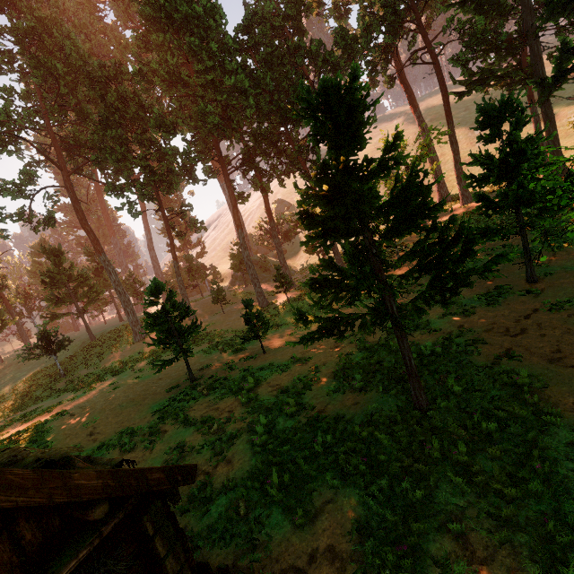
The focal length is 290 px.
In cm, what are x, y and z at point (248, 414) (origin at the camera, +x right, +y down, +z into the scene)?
(-145, 485, 1090)

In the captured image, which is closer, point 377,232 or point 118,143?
point 377,232

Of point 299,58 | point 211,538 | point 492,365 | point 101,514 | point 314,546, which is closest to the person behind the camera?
point 101,514

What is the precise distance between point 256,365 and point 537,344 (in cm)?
1219

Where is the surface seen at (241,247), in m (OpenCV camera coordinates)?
(-4.30, -3.79, 27.23)

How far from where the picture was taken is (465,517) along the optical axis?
5301 mm

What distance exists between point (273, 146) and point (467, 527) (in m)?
28.2

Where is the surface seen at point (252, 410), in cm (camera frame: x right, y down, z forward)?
(-134, 478, 1112)

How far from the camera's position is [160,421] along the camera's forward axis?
42.5ft

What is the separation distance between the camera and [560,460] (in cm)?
556

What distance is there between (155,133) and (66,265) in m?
38.6

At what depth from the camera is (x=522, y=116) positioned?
39.4ft

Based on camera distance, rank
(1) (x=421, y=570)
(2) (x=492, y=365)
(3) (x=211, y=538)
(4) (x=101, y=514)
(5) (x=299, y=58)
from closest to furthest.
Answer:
(4) (x=101, y=514), (1) (x=421, y=570), (3) (x=211, y=538), (2) (x=492, y=365), (5) (x=299, y=58)

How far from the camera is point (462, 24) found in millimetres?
23719

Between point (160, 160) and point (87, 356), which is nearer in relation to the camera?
point (160, 160)

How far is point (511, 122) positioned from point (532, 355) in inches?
397

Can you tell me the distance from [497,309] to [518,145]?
688cm

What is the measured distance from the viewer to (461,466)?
6129 millimetres

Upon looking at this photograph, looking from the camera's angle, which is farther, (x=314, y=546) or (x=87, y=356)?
(x=87, y=356)

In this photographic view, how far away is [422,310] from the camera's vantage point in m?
6.83

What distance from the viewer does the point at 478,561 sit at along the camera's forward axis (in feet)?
15.6

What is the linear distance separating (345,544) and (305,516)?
1.12 metres

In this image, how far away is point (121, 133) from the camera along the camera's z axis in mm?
24531
